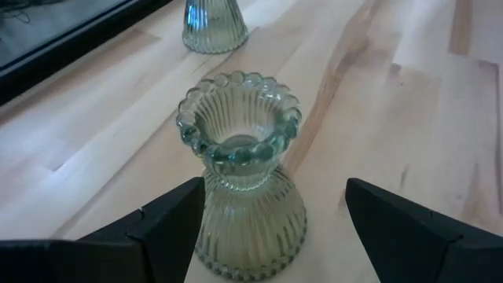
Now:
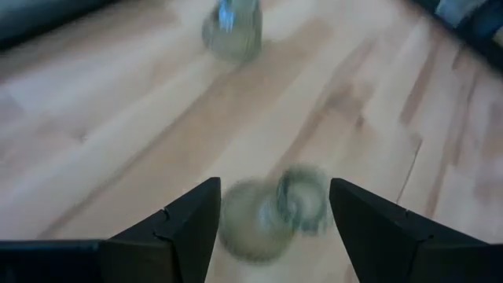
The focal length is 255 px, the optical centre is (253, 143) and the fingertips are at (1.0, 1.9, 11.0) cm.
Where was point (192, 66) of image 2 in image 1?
[177, 69]
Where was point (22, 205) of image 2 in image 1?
out of view
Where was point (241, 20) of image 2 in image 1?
[219, 17]
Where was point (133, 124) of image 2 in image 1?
[116, 136]
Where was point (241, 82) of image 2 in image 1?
[233, 68]
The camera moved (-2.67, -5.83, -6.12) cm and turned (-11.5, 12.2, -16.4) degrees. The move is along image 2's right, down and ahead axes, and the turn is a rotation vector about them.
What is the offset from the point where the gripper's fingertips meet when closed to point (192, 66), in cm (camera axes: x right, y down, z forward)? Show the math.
Same point in image 1: (177, 69)
Lens distortion: small
With the camera's turn undone = (177, 69) rotated by (11.5, -12.2, 16.4) degrees = (140, -31)
Disparity in y = -31 - 66 = -97 px
Pixels from centre = -31 - 143 = -174 px
Depth = (focal length · move down - pixels from centre · move ahead) / disparity = (255 · (-5.83) - (-174) · (-6.12)) / (-97) = (-1486.65 - 1064.88) / (-97) = -2551.53 / (-97) = 26.3 cm
Right of the camera = (x - centre x) · depth / focal length = (192 - 253) · 26.3 / 255 = -6.3 cm
Down from the camera = (y - centre y) · depth / focal length = (66 - 143) · 26.3 / 255 = -7.9 cm
From the fingertips = (right, down, depth) - fingertips = (-6.3, -7.9, 26.3) - (1.0, 1.9, 11.0) = (-7.3, -9.8, 15.3) cm
If I closed now, would that point be between the fingertips? no
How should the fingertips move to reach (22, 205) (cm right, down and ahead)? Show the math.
Same point in image 1: out of view, so can't triangulate
Depth by eye ≈ 17.3 cm
Right of the camera ≈ -15.9 cm
Down from the camera ≈ 4.3 cm
From the fingertips = (right, down, depth) - fingertips = (-15.9, 4.3, 17.3) - (1.0, 1.9, 11.0) = (-16.9, 2.4, 6.3) cm
If I closed now, would that point be between the fingertips? no
